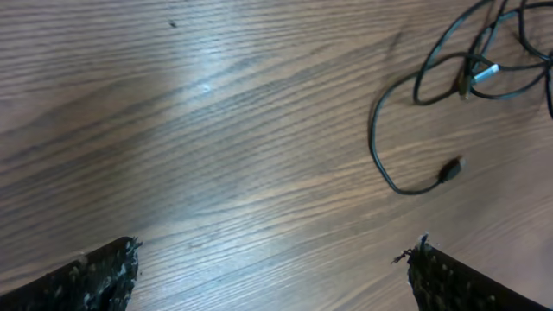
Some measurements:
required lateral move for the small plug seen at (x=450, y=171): right
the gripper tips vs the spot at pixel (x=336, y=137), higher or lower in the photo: lower
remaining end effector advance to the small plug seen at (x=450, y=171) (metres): 0.231
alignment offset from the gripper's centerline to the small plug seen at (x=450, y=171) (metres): 0.214 to the right, then 0.097 down
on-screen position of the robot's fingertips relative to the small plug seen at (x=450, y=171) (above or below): below
